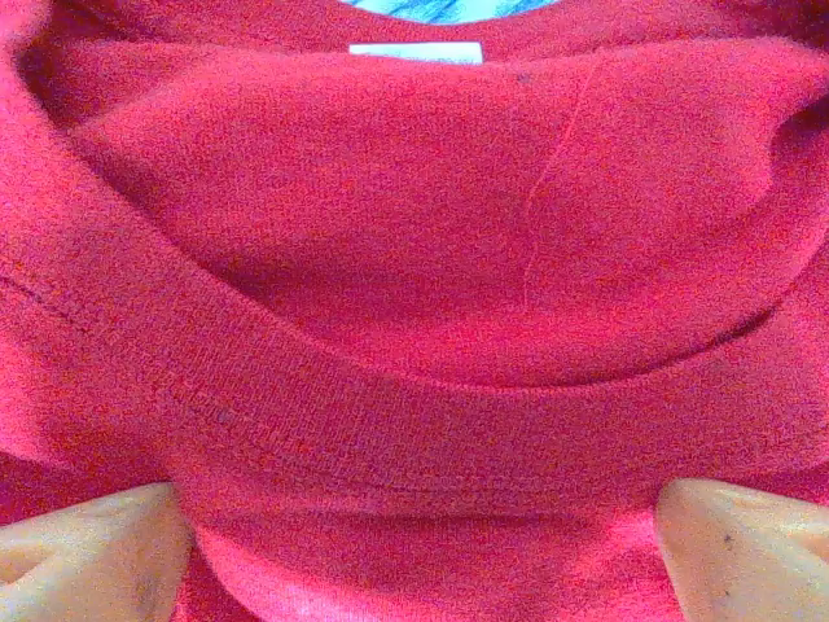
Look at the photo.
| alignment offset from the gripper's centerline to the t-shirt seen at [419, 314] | Left: 0.1 cm, up: 2.6 cm |
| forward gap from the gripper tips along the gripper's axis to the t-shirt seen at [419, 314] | 2.6 cm |
